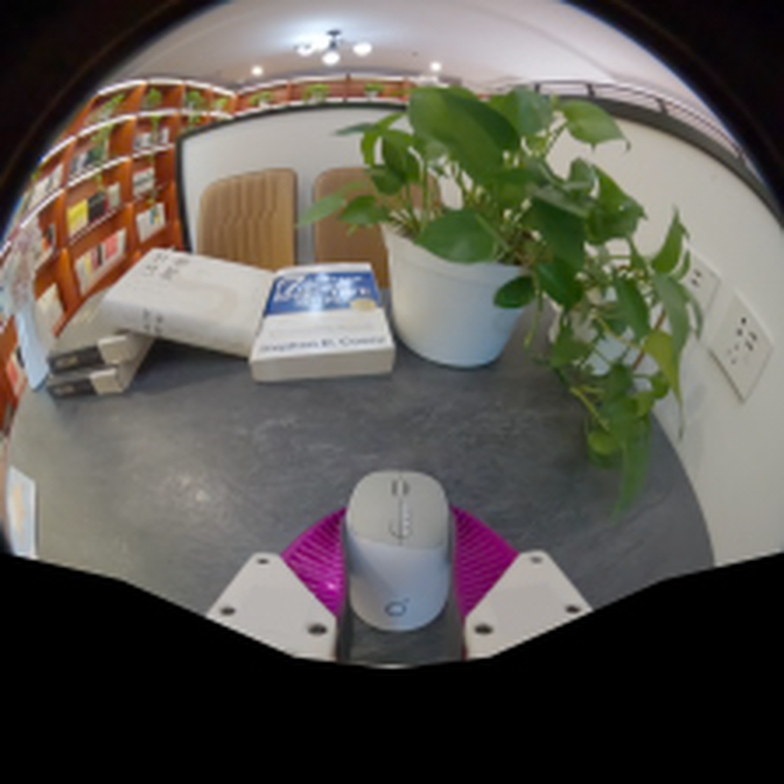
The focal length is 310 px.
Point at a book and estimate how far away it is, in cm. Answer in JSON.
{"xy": [320, 320], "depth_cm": 31.3}
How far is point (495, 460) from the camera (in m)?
0.243
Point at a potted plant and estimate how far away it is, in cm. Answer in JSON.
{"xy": [512, 201], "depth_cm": 15.8}
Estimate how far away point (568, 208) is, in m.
0.116
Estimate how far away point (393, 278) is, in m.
0.291
